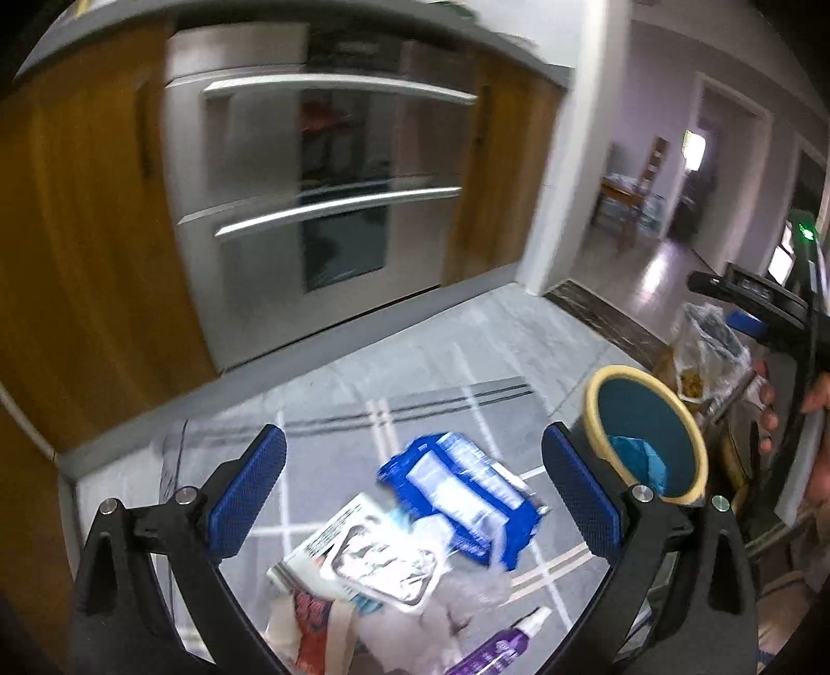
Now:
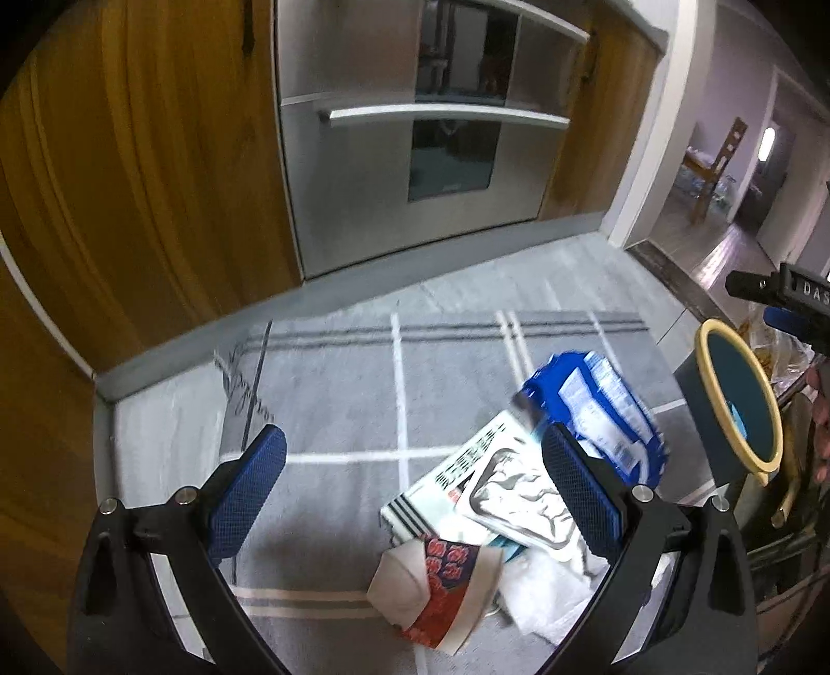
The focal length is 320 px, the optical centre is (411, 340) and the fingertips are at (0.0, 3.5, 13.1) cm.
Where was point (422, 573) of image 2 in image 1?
[294, 620]
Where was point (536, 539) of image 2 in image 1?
[385, 597]
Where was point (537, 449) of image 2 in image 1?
[392, 524]
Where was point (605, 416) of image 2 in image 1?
[465, 489]
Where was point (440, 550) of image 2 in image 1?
[305, 602]
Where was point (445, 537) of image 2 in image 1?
[314, 593]
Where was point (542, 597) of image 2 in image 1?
[397, 644]
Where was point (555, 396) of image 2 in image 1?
[404, 479]
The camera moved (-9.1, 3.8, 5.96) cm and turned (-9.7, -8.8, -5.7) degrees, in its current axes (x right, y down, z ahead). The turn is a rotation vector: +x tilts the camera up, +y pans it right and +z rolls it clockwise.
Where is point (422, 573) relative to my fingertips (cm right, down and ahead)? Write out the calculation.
Same point in image 1: (294, 620)
Lens distortion: too large to triangulate
Depth by eye ≈ 15.7 cm
Right of the camera ≈ 0.7 cm
Down from the camera ≈ 14.2 cm
From the fingertips = (right, down, depth) - fingertips = (0.7, 14.2, 15.7) - (0.0, 3.5, 13.1) = (0.7, 10.7, 2.6) cm
Would the fingertips close on that exact spot? no
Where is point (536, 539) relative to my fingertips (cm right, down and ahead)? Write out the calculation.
Same point in image 1: (385, 597)
Lens distortion: too large to triangulate
Depth by eye ≈ 17.5 cm
Right of the camera ≈ 8.5 cm
Down from the camera ≈ 13.6 cm
From the fingertips = (right, down, depth) - fingertips = (8.5, 13.6, 17.5) - (0.0, 3.5, 13.1) = (8.5, 10.1, 4.4) cm
Would the fingertips close on that exact spot? no
